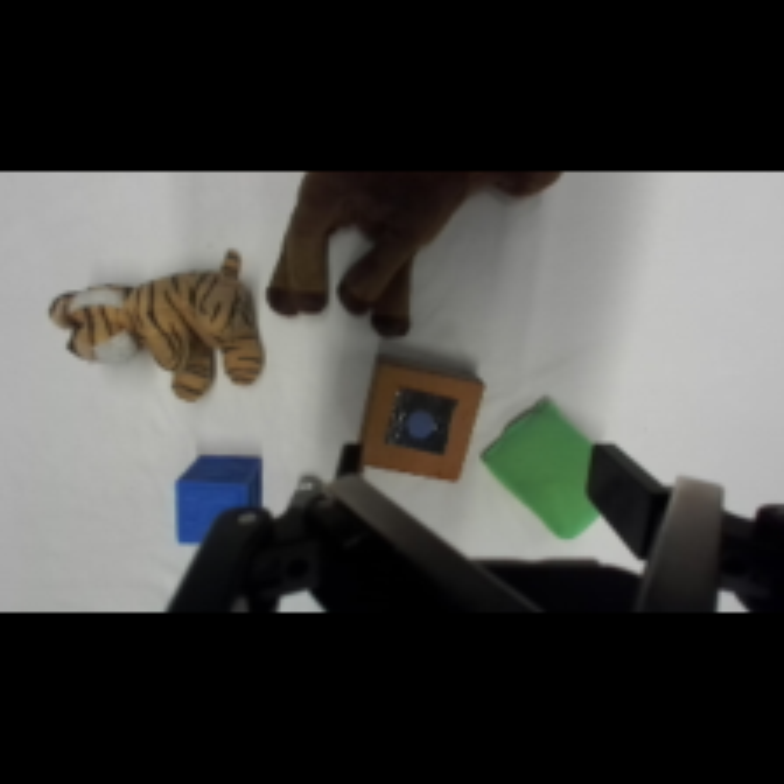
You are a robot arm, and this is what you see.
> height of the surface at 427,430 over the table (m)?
Its height is 0.038 m.
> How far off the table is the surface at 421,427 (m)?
Its height is 0.038 m.
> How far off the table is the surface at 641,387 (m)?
Its height is 0.000 m.
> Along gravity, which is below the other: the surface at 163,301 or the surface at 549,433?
It's the surface at 549,433.
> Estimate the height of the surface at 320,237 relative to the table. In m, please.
It's 0.046 m up.
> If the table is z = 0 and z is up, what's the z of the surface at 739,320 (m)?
Its height is 0.000 m.
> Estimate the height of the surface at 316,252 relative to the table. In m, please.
It's 0.043 m up.
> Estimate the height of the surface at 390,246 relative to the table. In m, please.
It's 0.053 m up.
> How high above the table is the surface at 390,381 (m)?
It's 0.039 m up.
